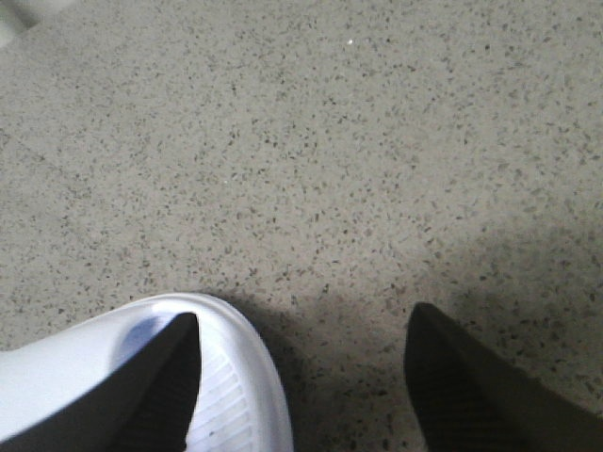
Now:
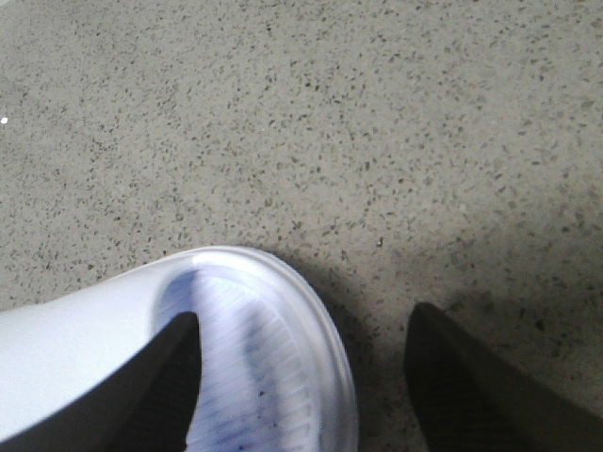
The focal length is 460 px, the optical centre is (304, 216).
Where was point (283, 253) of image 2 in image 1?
[239, 299]
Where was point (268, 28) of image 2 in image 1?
[234, 88]
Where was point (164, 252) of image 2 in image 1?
[130, 297]
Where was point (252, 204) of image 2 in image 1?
[213, 252]
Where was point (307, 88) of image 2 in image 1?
[266, 145]
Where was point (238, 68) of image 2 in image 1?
[205, 124]
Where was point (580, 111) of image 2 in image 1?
[497, 172]
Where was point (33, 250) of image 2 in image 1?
[7, 295]
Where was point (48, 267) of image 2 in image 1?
[20, 311]
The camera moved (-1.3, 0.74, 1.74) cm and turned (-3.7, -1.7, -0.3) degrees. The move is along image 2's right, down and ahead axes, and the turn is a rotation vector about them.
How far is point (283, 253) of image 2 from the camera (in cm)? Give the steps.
Same point in image 1: (239, 299)
Lens distortion: small
Corrected for the turn = (239, 299) rotated by (3.7, 1.7, 0.3) degrees = (253, 268)
Shift in x = 253 − 283 = -30 px
Pixels from centre = 253 − 304 = -51 px
Depth = (focal length × move right − pixels from centre × move ahead) ÷ shift = (460 × (-1.3) − (-51) × 1.74) ÷ (-30) = (-598 − (-88.74)) ÷ (-30) = -509.26 ÷ (-30) = 17.0 cm
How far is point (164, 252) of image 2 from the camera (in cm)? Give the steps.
Same point in image 1: (130, 297)
Lens distortion: small
Corrected for the turn = (130, 297) rotated by (3.7, 1.7, 0.3) degrees = (147, 265)
Shift in x = 147 − 164 = -17 px
Pixels from centre = 147 − 304 = -157 px
Depth = (focal length × move right − pixels from centre × move ahead) ÷ shift = (460 × (-1.3) − (-157) × 1.74) ÷ (-17) = (-598 − (-273.18)) ÷ (-17) = -324.82 ÷ (-17) = 19.1 cm
